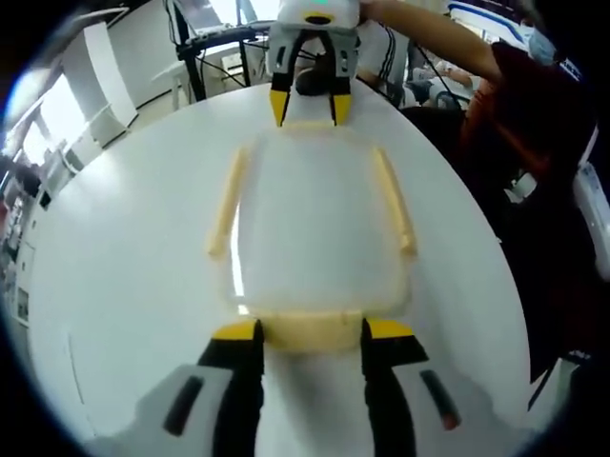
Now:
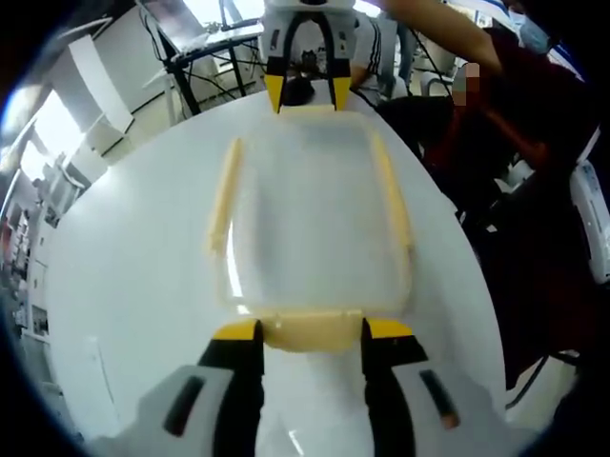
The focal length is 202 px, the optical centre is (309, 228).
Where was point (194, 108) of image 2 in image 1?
[200, 93]
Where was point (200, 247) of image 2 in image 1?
[192, 228]
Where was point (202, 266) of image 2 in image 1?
[192, 251]
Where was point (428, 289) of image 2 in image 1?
[464, 290]
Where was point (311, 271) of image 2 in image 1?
[333, 264]
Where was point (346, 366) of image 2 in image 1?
hidden
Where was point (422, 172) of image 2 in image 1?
[446, 168]
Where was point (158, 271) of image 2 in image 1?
[139, 255]
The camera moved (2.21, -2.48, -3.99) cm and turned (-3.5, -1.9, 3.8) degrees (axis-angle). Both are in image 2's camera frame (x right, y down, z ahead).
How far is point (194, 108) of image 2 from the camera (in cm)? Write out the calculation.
In image 1: (200, 93)
Lens distortion: too large to triangulate
Estimated depth ≈ 47.7 cm
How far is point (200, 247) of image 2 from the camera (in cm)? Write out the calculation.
In image 1: (192, 228)
Lens distortion: too large to triangulate
Estimated depth ≈ 20.7 cm
